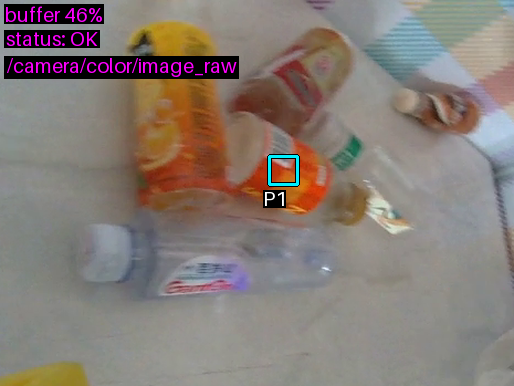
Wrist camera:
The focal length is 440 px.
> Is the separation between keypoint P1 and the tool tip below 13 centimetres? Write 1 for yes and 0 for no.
0
